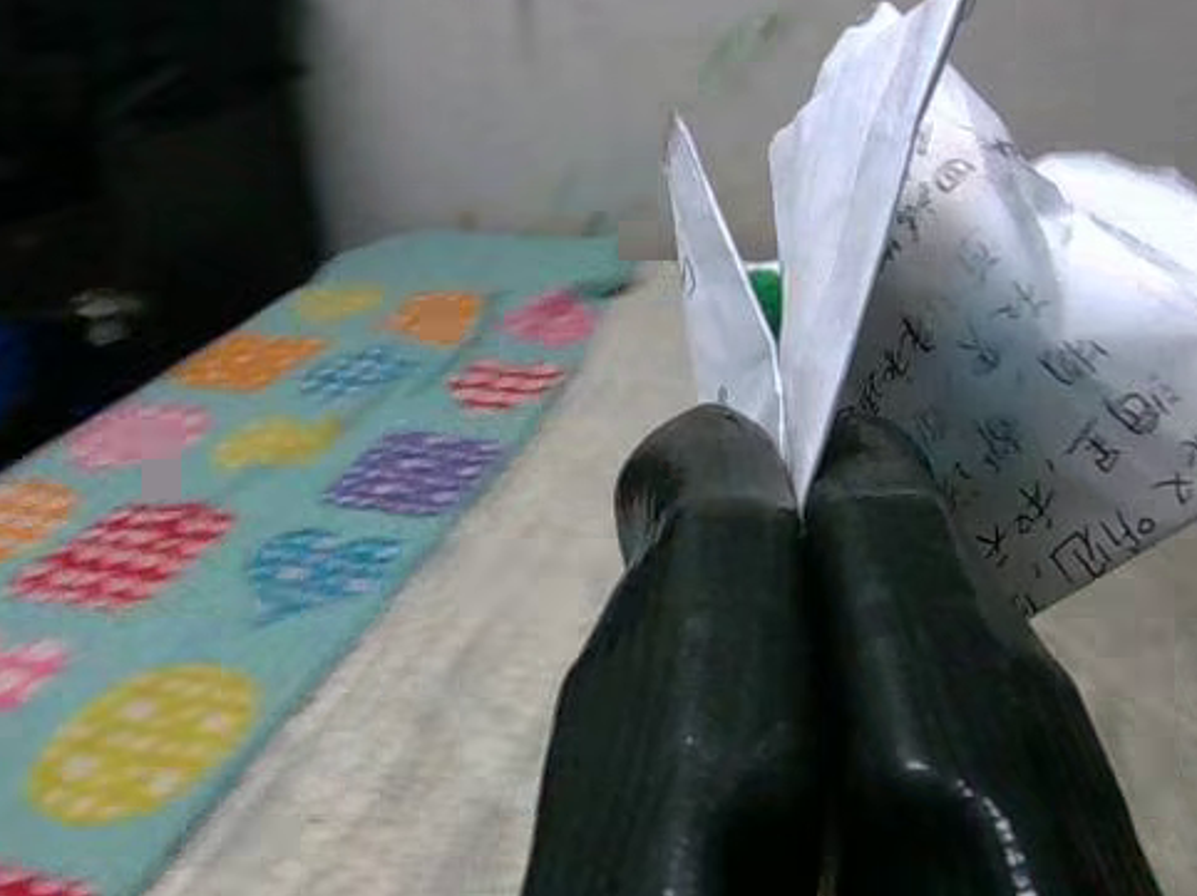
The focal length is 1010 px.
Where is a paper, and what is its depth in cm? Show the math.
Location: (1098, 356)
Edges: (817, 84), (1154, 542)
Apparent span = √((1154 - 817)² + (542 - 84)²) = 569 px
True span ≈ 6.1 cm
Distance from the camera = focal length · true span / apparent span = 1010 · 6.1 / 569 = 10.8 cm
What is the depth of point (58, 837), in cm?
58.4
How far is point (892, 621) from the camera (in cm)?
6.5
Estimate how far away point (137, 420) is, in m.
1.016
